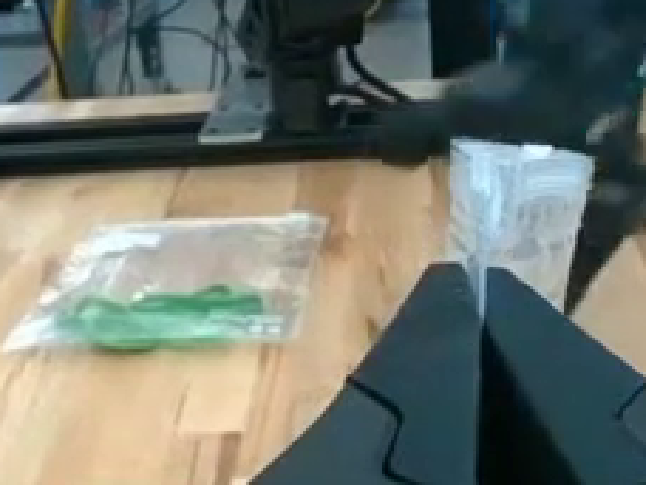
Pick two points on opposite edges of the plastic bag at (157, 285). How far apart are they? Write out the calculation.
True size ≈ 16.2 cm
Edge pixels: (46, 292), (309, 276)
Apparent size = √((309 − 46)² + (292 − 276)²) = 263 px
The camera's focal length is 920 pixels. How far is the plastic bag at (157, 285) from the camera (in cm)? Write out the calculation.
Depth = focal length × true size ÷ apparent size = 920 × 16.2 ÷ 263 = 56.7 cm
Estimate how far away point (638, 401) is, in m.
0.071
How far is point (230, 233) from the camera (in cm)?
61.6
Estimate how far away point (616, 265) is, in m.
0.555
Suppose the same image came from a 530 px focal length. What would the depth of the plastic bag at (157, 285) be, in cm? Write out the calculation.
Depth = focal length × true size ÷ apparent size = 530 × 16.2 ÷ 263 = 32.6 cm
